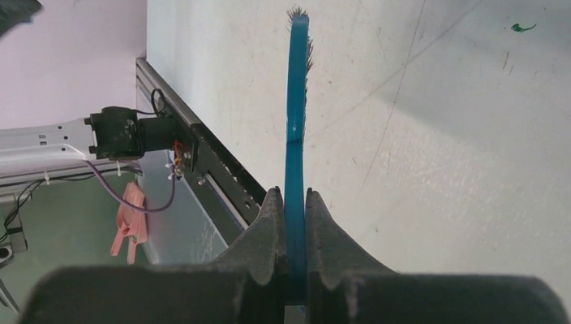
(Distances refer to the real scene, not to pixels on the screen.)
From pixel (278, 132) to pixel (479, 46) it is 23.8 centimetres.
Measured from the camera, pixel (278, 132) is 40.6 centimetres away.
Taking depth into account, pixel (173, 162) and pixel (566, 19) are 68.6 centimetres apart.
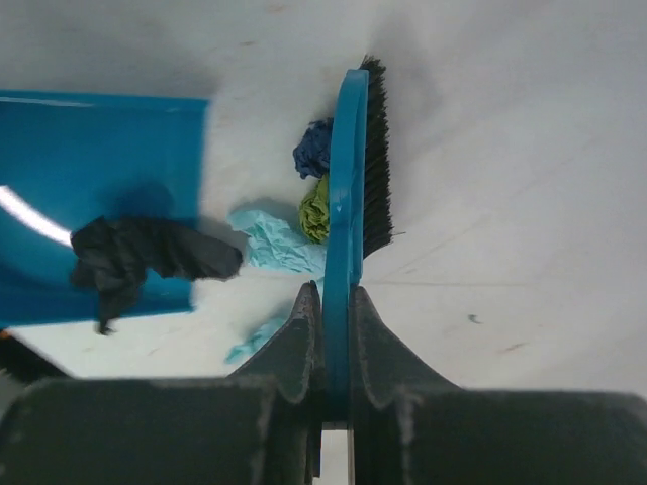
From pixel (147, 105) to pixel (175, 232) it is 6.6 centimetres.
Measured from the camera, pixel (175, 232) is 23.7 centimetres away.
Taking depth into account, pixel (34, 266) and pixel (469, 59) are 25.0 centimetres apart.
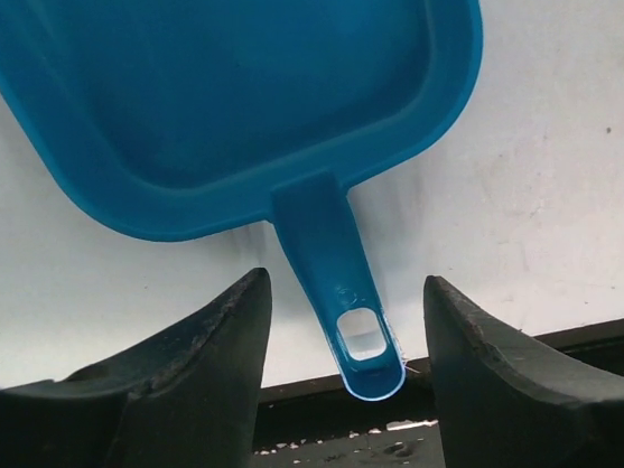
From pixel (39, 198) to pixel (169, 18) it is 6.7 centimetres.
Measured from the camera, pixel (258, 331) is 14.3 centimetres away.
Taking depth into account, pixel (249, 106) and pixel (620, 356) are 17.0 centimetres apart.
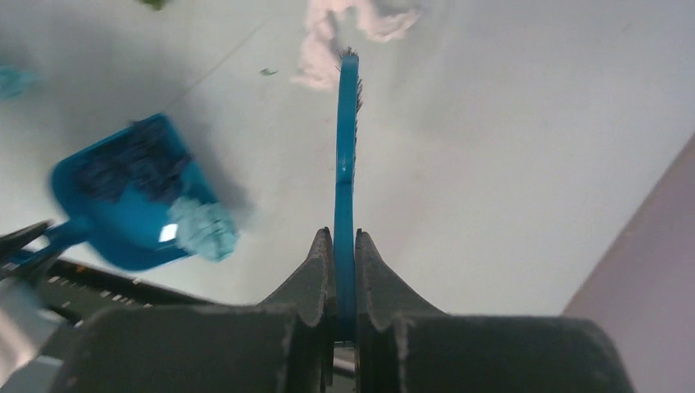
From pixel (200, 158) to pixel (674, 33) it is 40.4 centimetres.
Measured from the camera, pixel (418, 24) is 27.5 centimetres away.
Taking depth into account, pixel (370, 124) and pixel (209, 310) are 28.5 centimetres apart.
